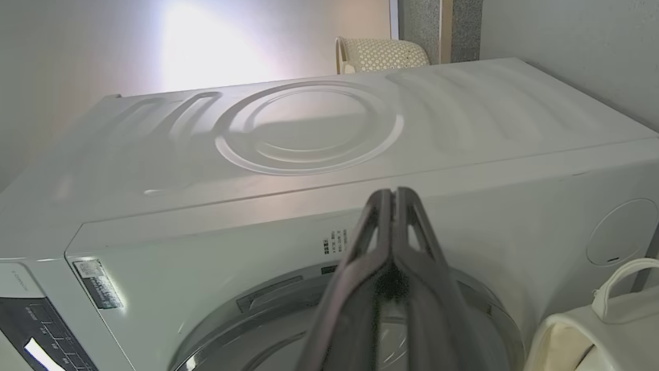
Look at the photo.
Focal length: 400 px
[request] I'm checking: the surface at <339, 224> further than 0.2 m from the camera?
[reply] yes
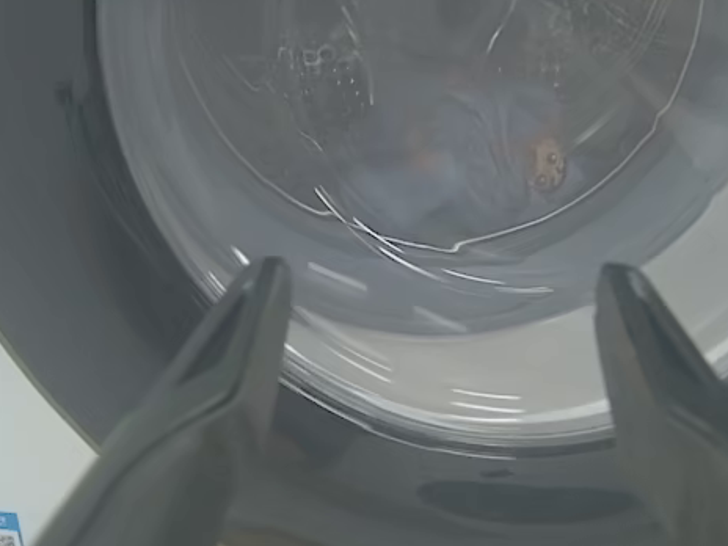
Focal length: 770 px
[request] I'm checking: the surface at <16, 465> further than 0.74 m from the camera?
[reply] no
